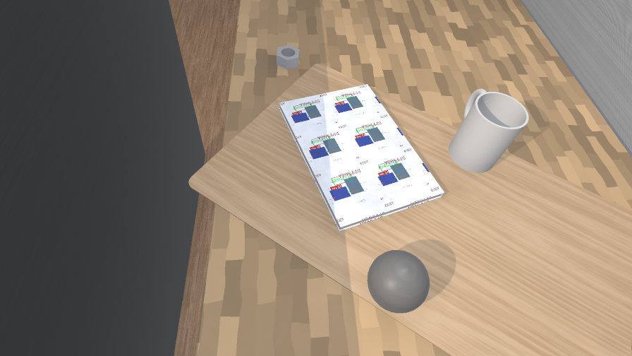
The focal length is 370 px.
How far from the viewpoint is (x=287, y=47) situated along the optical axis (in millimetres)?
653

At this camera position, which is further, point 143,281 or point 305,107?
point 143,281

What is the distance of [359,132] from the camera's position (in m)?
0.56

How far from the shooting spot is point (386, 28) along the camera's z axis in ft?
2.48

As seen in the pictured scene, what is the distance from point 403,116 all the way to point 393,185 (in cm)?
15.5

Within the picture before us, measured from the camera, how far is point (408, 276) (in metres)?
0.37

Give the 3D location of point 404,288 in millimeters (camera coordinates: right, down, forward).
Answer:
(89, 111, 368)

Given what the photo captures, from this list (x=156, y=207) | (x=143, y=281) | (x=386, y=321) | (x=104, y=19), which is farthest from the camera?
(x=156, y=207)

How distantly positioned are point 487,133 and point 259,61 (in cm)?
39.7

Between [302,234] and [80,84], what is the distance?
1.503ft

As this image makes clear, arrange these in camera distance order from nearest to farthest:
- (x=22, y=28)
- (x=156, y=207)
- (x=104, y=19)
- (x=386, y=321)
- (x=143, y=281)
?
(x=386, y=321)
(x=22, y=28)
(x=104, y=19)
(x=143, y=281)
(x=156, y=207)

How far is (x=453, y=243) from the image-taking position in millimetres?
473

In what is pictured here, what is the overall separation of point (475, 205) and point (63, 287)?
62.8cm

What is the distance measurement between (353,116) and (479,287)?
298 millimetres

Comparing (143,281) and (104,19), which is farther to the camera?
(143,281)

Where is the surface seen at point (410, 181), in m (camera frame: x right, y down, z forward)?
(0.131, 0.005, 0.510)

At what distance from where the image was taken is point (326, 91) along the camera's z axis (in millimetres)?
622

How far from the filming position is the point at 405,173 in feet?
1.70

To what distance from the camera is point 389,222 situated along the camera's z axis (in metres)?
0.48

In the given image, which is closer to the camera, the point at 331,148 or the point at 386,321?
the point at 386,321

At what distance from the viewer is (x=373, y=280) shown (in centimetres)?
38.6

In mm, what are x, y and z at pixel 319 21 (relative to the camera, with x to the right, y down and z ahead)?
(8, -320, 748)

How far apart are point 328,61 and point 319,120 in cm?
16.7
